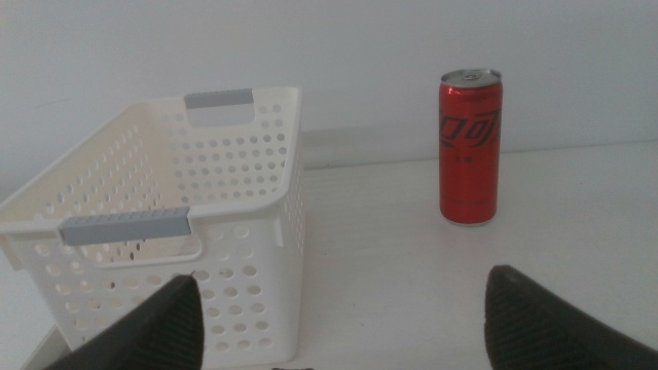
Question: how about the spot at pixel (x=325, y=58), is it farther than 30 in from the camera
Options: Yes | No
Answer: No

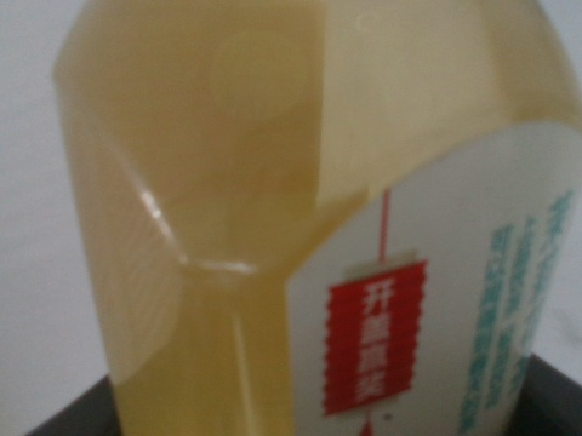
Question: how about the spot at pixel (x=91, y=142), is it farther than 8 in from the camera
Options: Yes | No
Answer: Yes

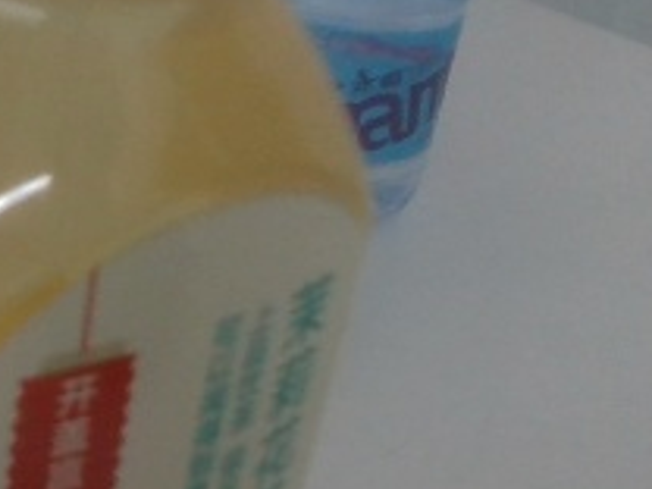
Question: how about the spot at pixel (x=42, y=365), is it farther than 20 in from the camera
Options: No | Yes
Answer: No

